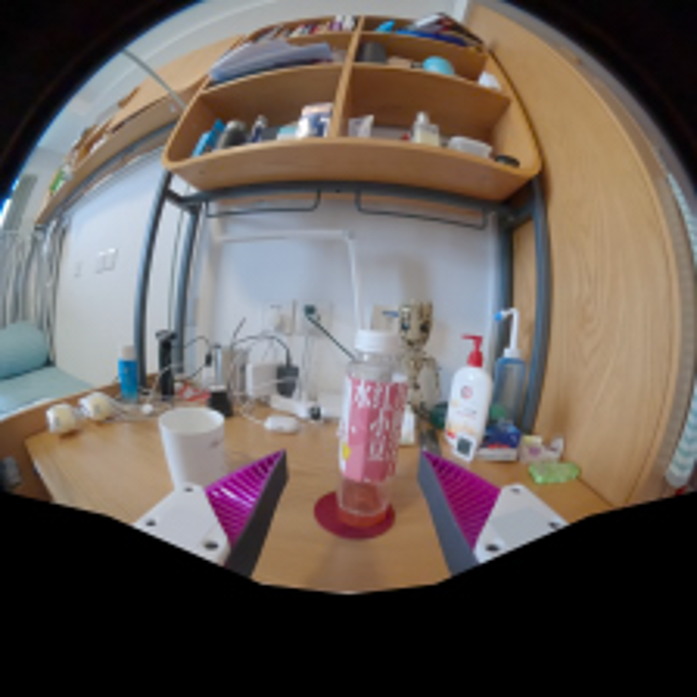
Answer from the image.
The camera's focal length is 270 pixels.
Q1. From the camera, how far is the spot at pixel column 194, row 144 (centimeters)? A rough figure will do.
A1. About 45 cm from the camera.

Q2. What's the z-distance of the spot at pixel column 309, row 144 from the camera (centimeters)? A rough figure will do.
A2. 36 cm from the camera.

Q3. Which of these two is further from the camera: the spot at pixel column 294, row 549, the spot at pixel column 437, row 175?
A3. Probably the spot at pixel column 437, row 175.

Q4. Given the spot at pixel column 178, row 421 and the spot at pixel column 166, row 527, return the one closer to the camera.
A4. the spot at pixel column 166, row 527

